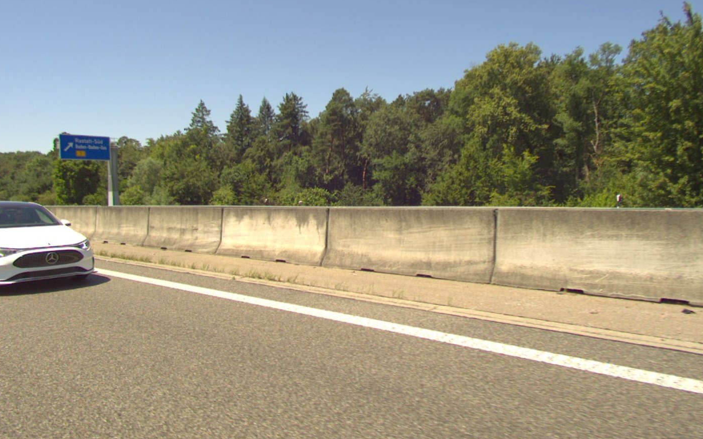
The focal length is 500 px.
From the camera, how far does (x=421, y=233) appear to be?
8859 millimetres

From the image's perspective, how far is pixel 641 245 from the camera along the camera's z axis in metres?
6.83

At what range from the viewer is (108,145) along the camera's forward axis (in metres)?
57.1

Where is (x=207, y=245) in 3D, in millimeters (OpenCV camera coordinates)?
(-3684, 642, 12567)

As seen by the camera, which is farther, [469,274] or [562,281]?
[469,274]

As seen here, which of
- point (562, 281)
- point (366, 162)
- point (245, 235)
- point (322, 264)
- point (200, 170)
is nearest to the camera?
point (562, 281)

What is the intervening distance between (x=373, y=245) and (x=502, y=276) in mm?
2542

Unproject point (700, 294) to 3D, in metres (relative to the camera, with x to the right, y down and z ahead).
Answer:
(4.23, 0.87, 6.38)

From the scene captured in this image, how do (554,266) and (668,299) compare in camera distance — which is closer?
(668,299)

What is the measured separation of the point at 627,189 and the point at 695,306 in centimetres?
2779

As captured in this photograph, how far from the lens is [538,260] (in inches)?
300

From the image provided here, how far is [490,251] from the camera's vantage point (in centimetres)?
805

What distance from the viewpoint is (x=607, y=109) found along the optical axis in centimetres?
6773

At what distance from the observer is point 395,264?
9.02 metres

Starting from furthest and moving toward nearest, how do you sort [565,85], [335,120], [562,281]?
[335,120] → [565,85] → [562,281]

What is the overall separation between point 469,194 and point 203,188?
35.0m

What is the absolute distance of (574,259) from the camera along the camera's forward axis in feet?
24.1

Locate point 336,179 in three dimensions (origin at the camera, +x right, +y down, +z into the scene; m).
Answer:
(-2.42, -5.96, 75.67)

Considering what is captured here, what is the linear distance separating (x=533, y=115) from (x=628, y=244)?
5790 cm

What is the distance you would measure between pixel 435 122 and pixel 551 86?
2145cm

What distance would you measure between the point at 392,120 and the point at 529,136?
20393 millimetres

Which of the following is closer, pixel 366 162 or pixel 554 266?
pixel 554 266

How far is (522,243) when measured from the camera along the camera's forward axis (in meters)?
7.79
